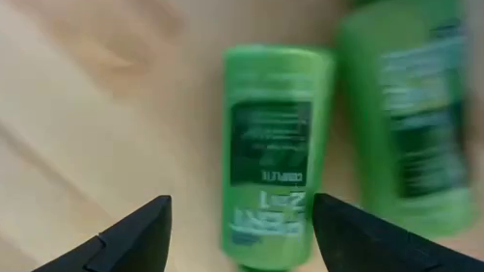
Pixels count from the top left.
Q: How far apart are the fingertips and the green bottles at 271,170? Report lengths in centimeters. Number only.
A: 1.7
